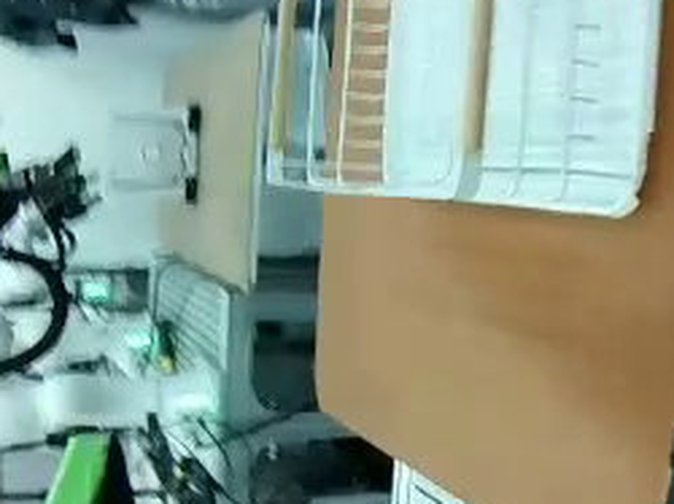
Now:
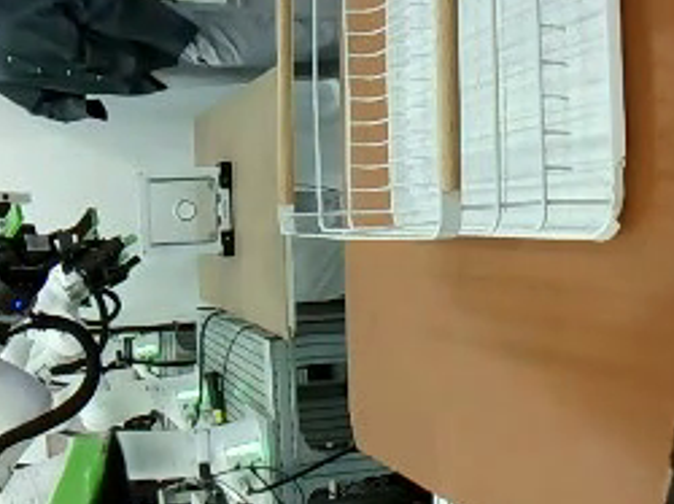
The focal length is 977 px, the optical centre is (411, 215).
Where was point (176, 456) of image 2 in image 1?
[124, 404]
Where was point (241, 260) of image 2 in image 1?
[203, 207]
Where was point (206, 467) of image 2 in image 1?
[154, 418]
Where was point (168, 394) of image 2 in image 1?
[116, 339]
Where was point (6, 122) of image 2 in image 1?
out of view
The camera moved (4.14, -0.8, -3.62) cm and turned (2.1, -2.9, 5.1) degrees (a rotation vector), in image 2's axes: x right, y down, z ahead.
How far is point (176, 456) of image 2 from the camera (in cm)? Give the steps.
Match in image 1: (124, 404)
Lens distortion: too large to triangulate
Depth ≈ 263.6 cm
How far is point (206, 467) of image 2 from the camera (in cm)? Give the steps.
Match in image 1: (154, 418)
Lens distortion: too large to triangulate
Depth ≈ 247.0 cm
